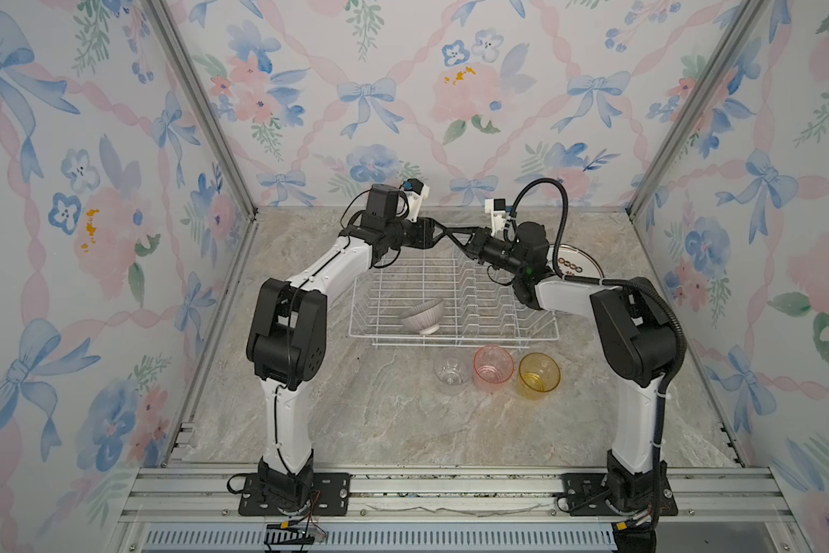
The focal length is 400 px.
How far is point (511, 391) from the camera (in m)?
0.887
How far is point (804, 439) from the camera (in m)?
0.712
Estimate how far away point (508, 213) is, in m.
0.883
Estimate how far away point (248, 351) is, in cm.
55.1
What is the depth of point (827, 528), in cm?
67.6
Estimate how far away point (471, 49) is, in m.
0.904
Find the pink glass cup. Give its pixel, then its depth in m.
(492, 369), 0.906 m
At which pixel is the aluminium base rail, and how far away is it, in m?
(390, 511), 0.742 m
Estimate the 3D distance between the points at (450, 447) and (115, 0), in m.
1.050
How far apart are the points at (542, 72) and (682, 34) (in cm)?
29.4
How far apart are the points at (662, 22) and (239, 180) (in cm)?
111.5
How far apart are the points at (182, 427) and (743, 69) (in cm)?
141.6
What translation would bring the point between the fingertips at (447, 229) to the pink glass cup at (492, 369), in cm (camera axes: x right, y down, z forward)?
10.2, 31.6, -0.9
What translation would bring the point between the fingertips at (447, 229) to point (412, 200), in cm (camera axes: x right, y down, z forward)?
-7.8, -6.0, -5.3
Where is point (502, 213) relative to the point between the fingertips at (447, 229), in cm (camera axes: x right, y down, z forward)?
12.0, -3.4, -3.4
